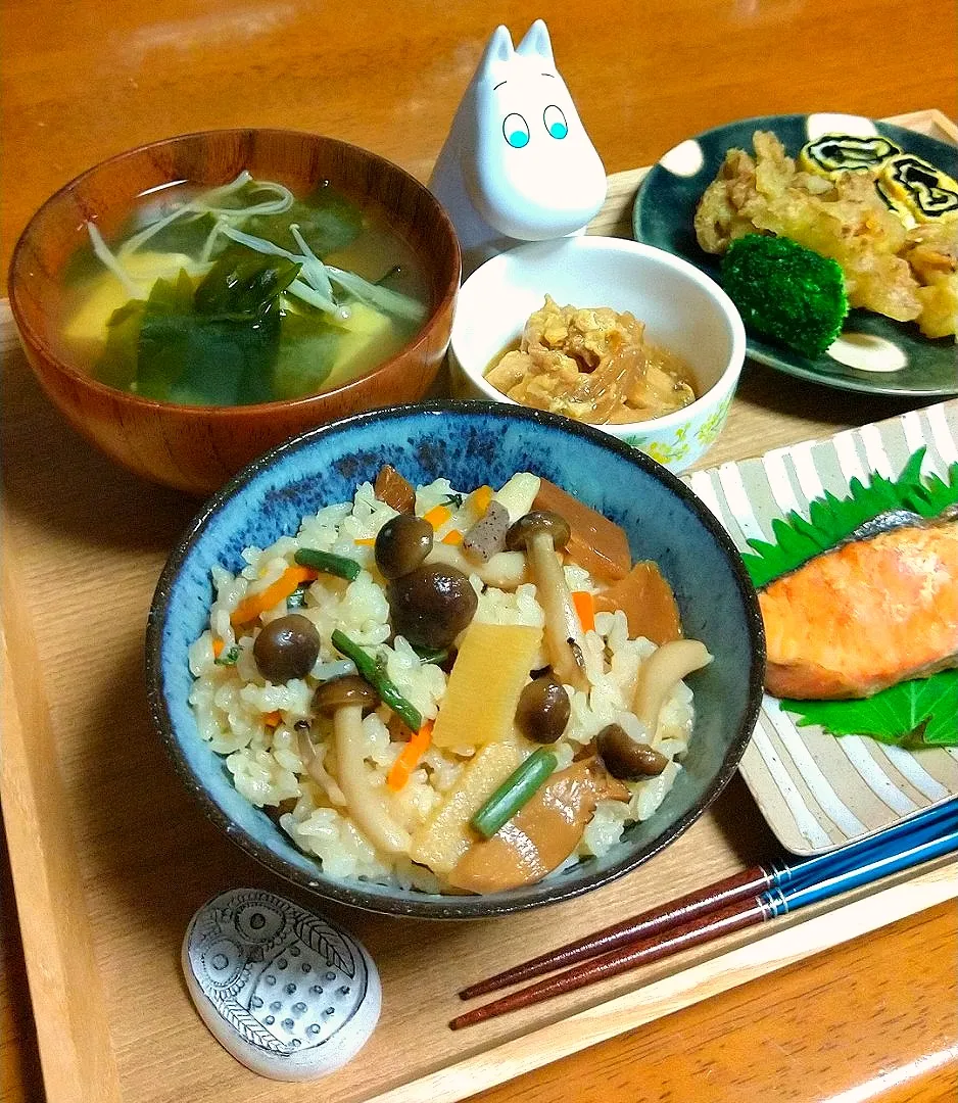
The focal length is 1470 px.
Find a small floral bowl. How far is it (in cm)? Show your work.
Pixel: (622, 289)
Edges: (466, 283), (740, 369)
Size in pixels = √((740 − 466)² + (369 − 283)²) = 287 px
True size ≈ 8.2 cm
Distance = focal length × true size / size in pixels = 1470 × 8.2 / 287 = 42.0 cm
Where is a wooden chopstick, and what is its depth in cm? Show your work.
Pixel: (633, 927)
Edges: (461, 996), (772, 874)
Size in pixels = √((772 − 461)² + (996 − 874)²) = 334 px
True size ≈ 7.3 cm
Distance = focal length × true size / size in pixels = 1470 × 7.3 / 334 = 32.1 cm
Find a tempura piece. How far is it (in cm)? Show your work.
Pixel: (814, 223)
Edges: (719, 173), (917, 283)
Size in pixels = √((917 − 719)² + (283 − 173)²) = 227 px
True size ≈ 6.9 cm
Distance = focal length × true size / size in pixels = 1470 × 6.9 / 227 = 44.7 cm
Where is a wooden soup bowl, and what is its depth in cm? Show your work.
Pixel: (223, 427)
Edges: (28, 357), (454, 232)
Size in pixels = √((454 − 28)² + (357 − 232)²) = 444 px
True size ≈ 10.9 cm
Distance = focal length × true size / size in pixels = 1470 × 10.9 / 444 = 36.1 cm
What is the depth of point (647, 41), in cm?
59.2
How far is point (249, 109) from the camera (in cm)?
54.7
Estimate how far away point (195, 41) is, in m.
0.578
